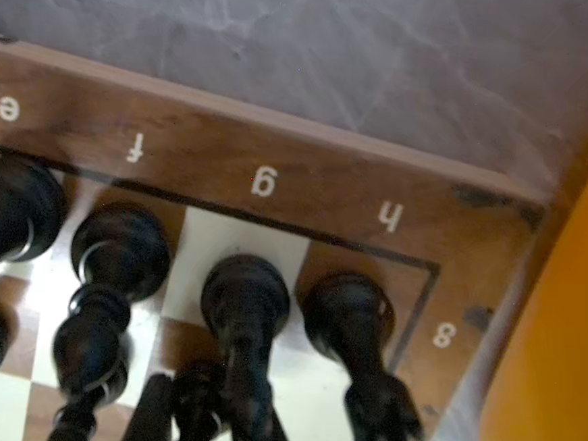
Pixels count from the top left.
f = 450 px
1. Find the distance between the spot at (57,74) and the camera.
Around 75 millimetres
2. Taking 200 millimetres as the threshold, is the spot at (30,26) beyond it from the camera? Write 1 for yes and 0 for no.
0
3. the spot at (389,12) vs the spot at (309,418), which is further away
The spot at (309,418)
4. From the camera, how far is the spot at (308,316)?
Around 100 millimetres
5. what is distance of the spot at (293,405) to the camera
Around 115 millimetres
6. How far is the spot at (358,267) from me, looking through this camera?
Around 101 millimetres
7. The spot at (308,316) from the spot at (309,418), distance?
Around 29 millimetres
